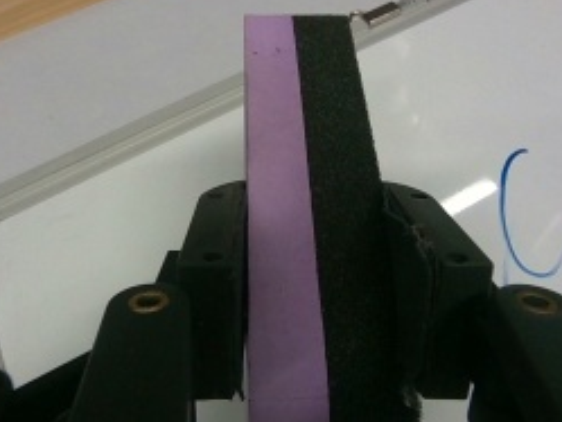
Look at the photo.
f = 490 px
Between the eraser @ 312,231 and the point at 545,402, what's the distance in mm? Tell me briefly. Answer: Just about 51 mm.
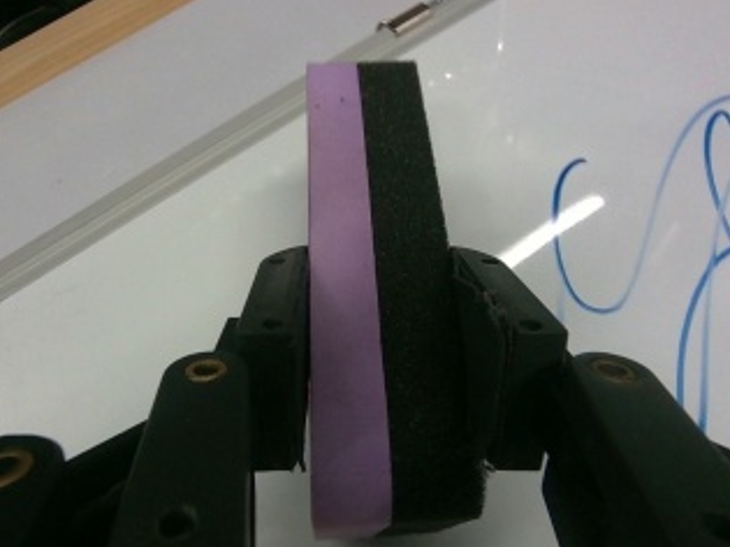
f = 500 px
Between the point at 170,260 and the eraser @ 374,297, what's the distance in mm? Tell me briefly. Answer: Just about 102 mm.
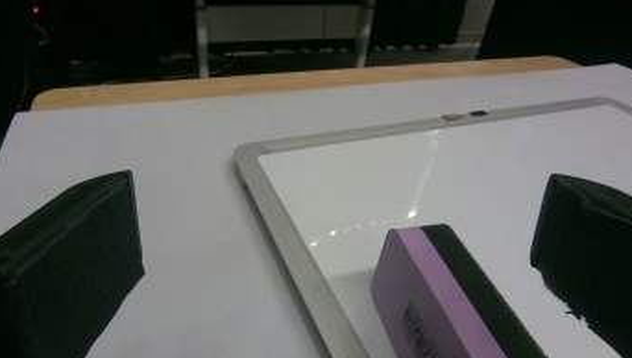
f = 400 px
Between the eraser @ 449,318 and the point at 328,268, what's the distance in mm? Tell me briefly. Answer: Just about 91 mm.
